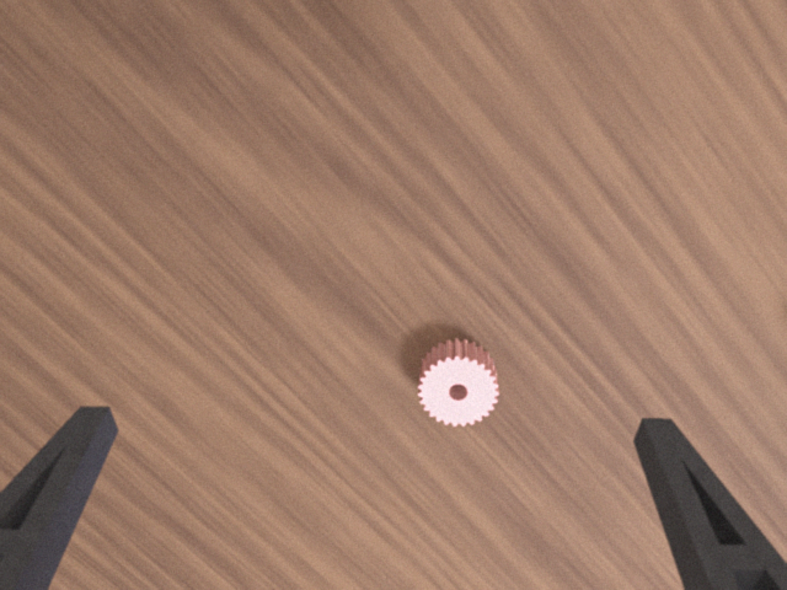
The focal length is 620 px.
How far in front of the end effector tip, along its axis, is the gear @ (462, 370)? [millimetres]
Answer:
Something like 70 millimetres.
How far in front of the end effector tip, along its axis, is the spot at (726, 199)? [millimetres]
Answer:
Something like 92 millimetres.
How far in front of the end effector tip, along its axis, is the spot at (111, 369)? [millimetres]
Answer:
Something like 87 millimetres.
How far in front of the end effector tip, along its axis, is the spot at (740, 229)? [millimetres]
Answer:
Something like 89 millimetres.
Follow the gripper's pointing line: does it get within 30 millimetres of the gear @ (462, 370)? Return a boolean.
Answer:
false
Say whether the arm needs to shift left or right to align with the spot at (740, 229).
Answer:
Right, I think.
